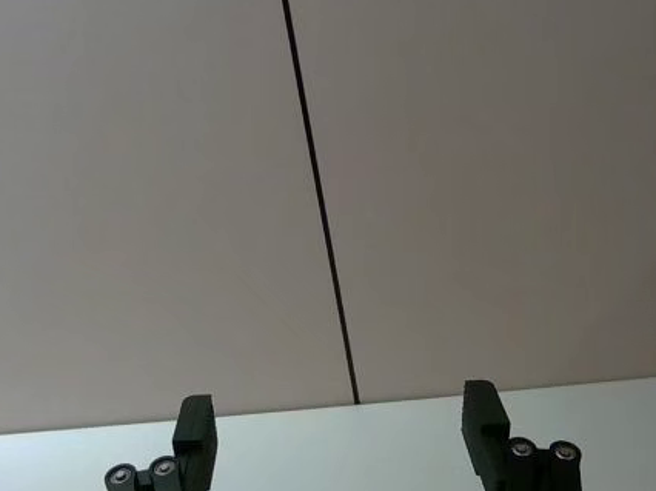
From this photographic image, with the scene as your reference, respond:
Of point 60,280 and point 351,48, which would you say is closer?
point 351,48

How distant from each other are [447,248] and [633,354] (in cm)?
17.6

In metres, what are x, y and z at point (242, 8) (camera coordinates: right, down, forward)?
(-0.057, -0.158, 0.398)

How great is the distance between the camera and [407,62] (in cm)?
40.3

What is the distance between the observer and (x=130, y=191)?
0.458 m

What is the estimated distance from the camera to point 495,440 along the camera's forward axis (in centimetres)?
15.6

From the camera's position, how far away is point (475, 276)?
464 millimetres

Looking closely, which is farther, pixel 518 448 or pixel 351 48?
pixel 351 48

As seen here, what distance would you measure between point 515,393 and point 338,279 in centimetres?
17.6

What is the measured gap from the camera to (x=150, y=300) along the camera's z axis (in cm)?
49.5

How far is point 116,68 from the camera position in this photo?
420 millimetres

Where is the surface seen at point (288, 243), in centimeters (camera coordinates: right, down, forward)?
(-3.0, -0.1, 46.5)

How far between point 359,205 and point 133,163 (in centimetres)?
17.1

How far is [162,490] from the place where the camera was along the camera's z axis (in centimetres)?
14.4

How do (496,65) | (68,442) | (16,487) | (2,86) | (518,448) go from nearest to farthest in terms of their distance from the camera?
(518,448) < (496,65) < (2,86) < (16,487) < (68,442)

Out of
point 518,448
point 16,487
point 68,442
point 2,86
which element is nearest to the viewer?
point 518,448

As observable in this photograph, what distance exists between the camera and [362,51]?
40.3cm

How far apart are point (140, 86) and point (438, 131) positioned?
212 millimetres

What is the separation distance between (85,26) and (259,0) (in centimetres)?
12.3

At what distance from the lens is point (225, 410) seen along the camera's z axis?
1.751ft

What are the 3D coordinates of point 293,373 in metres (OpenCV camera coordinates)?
(-0.029, 0.107, 0.513)

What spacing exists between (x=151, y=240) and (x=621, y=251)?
355 mm

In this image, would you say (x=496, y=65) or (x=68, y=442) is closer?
(x=496, y=65)
